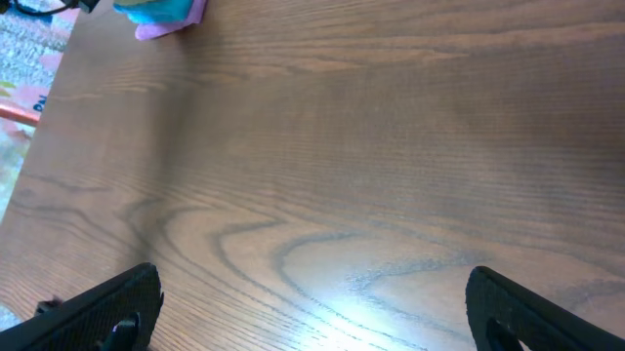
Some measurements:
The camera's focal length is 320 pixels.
Quick check: how far is the spot at pixel [445, 19] from the red-orange strip @ [15, 115]? [cm] Leave out the unit.
119.2

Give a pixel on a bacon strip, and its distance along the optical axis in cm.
No bacon strip in view

